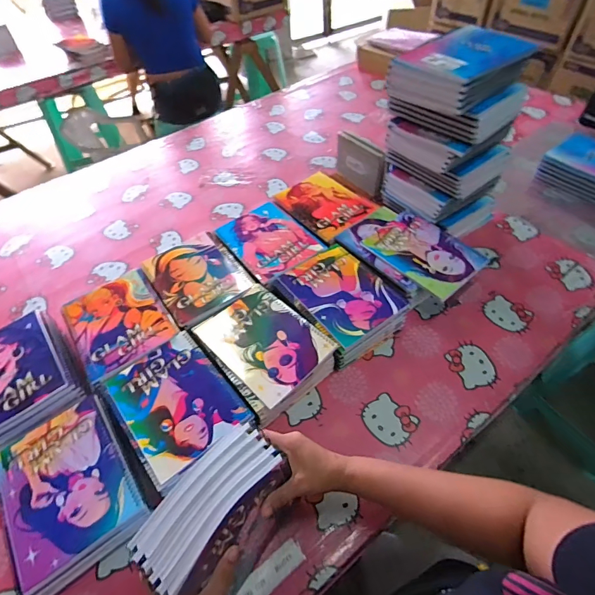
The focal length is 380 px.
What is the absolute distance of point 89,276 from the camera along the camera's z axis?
0.846 meters

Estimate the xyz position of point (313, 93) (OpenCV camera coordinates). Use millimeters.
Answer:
(56, -737, 1355)

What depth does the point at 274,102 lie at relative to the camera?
1.379 m

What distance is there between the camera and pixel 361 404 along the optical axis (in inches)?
24.43

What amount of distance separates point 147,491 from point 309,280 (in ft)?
1.370

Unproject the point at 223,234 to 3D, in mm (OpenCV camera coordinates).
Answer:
(-158, -134, 800)

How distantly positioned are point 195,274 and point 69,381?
27.7 centimetres

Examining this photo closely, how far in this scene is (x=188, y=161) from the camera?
1124 millimetres

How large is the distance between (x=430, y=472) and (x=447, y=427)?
18.1cm

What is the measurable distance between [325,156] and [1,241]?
34.61 inches

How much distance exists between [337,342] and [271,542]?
298 millimetres

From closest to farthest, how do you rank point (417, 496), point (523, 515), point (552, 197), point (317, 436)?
point (523, 515), point (417, 496), point (317, 436), point (552, 197)

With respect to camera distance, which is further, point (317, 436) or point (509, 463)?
point (509, 463)

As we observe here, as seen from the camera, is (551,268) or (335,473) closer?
(335,473)

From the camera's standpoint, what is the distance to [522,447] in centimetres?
133.3

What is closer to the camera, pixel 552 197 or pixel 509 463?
pixel 552 197

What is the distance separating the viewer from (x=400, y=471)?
434mm

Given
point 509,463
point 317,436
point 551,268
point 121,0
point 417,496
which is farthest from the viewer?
point 121,0

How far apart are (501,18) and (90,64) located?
6.521 ft

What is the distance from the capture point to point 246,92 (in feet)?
8.269

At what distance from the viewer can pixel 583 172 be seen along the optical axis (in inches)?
35.03

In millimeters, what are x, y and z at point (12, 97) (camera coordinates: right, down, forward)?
(-1277, -897, 1681)

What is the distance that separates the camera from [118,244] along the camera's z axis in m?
0.918
